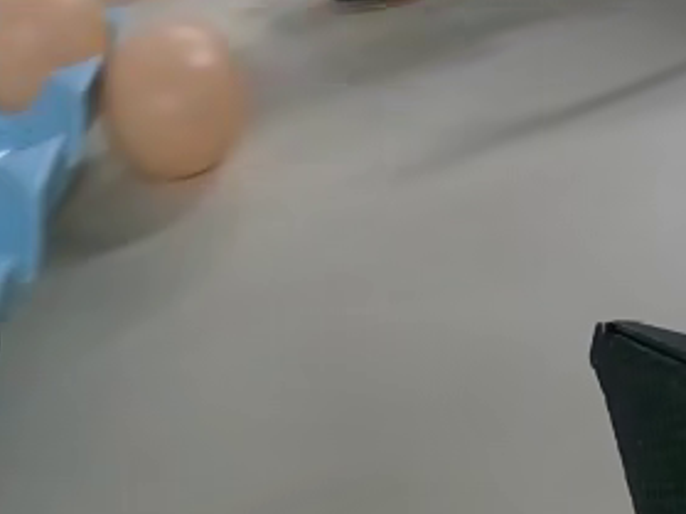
How far from the surface at (x=249, y=153) is the surface at (x=510, y=138) (centimeters)? Return JSON.
=> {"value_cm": 7.5}
does the surface at (x=510, y=138) sit closer to the lens than the surface at (x=583, y=20) does
Return JSON.
=> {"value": true}
The surface at (x=249, y=153) and the surface at (x=652, y=1): which of them is farther from the lens? Return JSON.
=> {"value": "surface at (x=652, y=1)"}
From the camera, how far is the surface at (x=45, y=15) (centimeters)? Return JSON.
=> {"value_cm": 25.9}
What's the depth of the surface at (x=311, y=225) in this frame (centimeters)? Return JSON.
=> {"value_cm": 25.7}
Report the point-to-point distance between the surface at (x=583, y=20) and the surface at (x=652, y=1). (Unit: centimeters) Return JSON.
=> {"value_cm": 2.9}
How far into the scene is the surface at (x=70, y=116), counting from the camera (centimeters)? Return JSON.
=> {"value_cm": 24.6}
